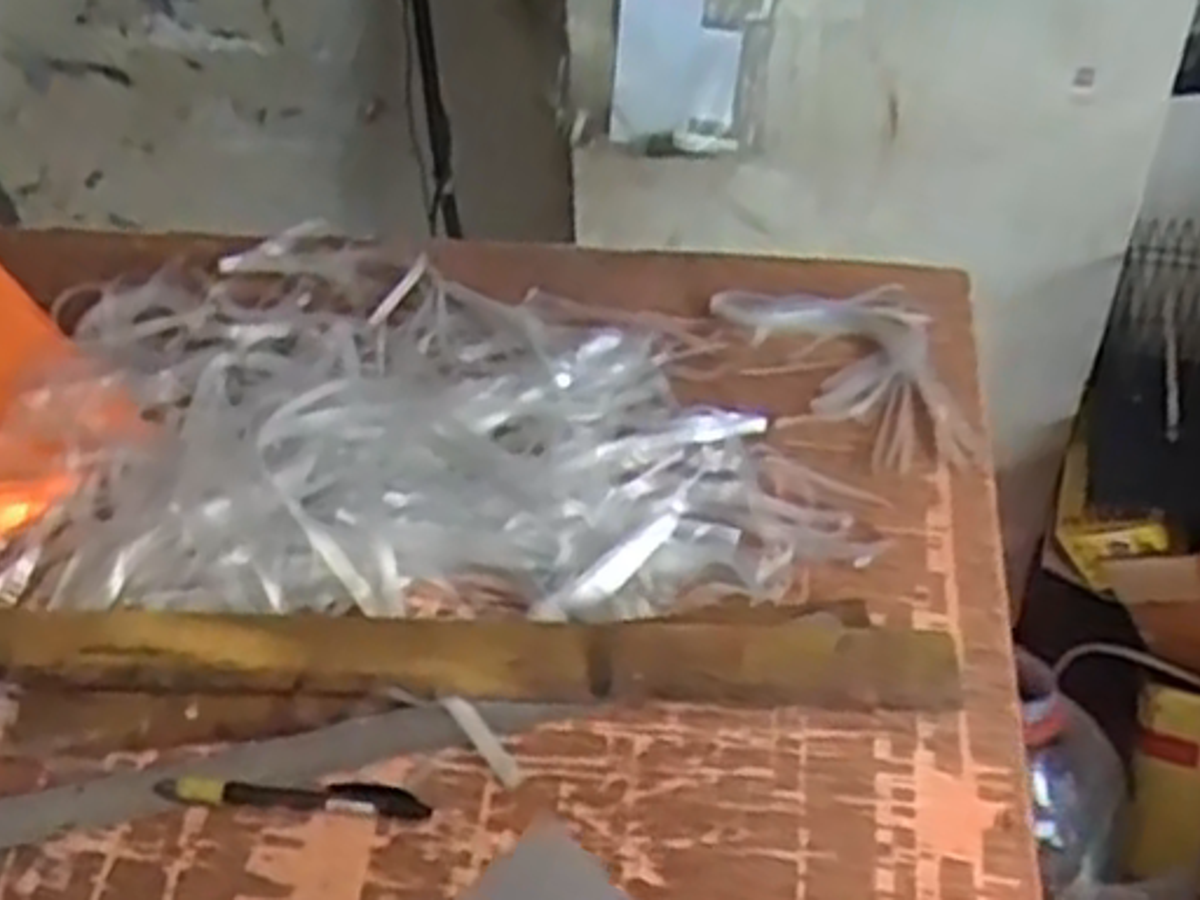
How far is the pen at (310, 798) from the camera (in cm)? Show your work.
Opposite edges: (155, 784), (428, 805)
True size parallel to the image plane ≈ 13.2 cm
Size in the image = √((428 − 155)² + (805 − 784)²) = 274 px
Focal length ≈ 1510 px
Depth = focal length × true size / size in the image = 1510 × 13.2 / 274 = 72.7 cm
